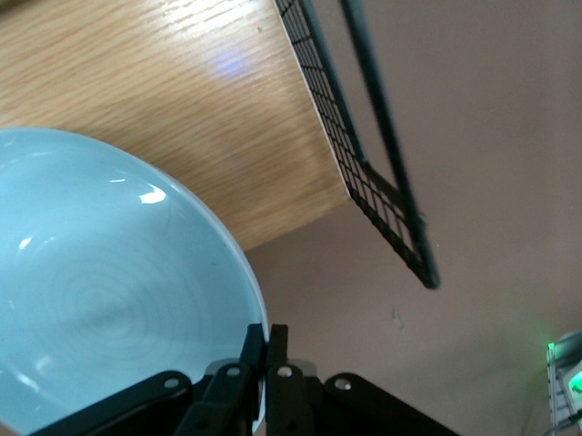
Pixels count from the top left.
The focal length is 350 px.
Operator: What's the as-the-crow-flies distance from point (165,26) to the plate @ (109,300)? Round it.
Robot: Straight line: 0.12 m.
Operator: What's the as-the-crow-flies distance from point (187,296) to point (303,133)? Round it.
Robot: Straight line: 0.10 m.
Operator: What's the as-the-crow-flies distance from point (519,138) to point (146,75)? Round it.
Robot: Straight line: 0.37 m.
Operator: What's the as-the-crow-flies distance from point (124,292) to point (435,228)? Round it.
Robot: Straight line: 0.34 m.
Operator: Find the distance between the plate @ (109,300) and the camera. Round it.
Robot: The camera is 0.16 m from the plate @ (109,300).
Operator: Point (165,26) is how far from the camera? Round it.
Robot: It's about 0.15 m away.
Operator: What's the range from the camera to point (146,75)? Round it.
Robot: It's roughly 0.16 m from the lens.
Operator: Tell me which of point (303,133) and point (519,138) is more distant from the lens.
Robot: Point (519,138) is the more distant one.
